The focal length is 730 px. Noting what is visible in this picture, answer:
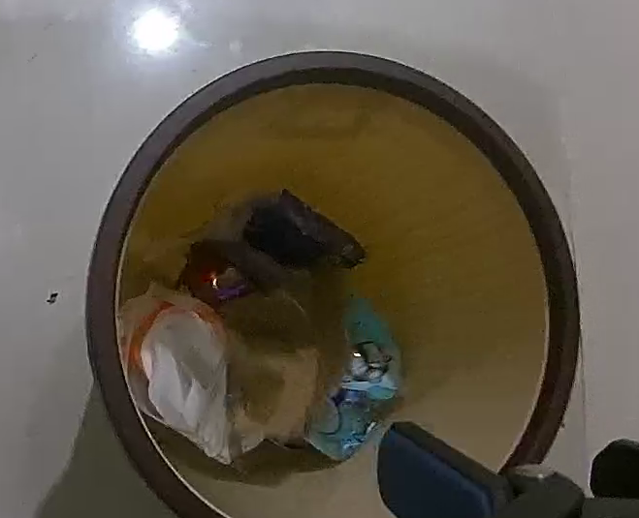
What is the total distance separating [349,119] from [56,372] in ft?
0.964

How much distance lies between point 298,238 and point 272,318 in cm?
5.4

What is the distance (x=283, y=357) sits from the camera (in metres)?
0.457

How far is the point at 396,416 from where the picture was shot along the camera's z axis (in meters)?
0.487

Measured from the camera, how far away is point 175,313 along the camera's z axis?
17.85 inches

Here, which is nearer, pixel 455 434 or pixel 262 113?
pixel 262 113

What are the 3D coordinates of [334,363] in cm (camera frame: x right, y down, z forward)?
(1.0, 6.7, 46.6)

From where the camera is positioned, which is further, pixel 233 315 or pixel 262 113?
pixel 233 315

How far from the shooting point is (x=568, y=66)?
0.737m

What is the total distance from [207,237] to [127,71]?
18.8 cm

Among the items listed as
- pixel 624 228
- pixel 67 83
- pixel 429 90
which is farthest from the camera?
pixel 624 228

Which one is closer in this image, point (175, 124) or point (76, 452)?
point (175, 124)

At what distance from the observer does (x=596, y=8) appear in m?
0.775

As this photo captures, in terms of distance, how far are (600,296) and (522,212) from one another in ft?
1.223

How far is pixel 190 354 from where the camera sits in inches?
17.17

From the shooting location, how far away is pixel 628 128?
2.472ft

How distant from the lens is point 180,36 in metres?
0.593

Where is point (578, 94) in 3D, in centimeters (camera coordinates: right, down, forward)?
(28.6, -17.2, 73.4)

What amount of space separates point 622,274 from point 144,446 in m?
0.583

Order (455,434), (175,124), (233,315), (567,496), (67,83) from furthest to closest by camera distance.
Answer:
1. (67,83)
2. (233,315)
3. (455,434)
4. (175,124)
5. (567,496)

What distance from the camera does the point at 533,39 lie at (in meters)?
0.727

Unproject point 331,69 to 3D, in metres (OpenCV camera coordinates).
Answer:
(0.008, -0.091, 0.345)

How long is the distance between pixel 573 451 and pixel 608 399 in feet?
0.219
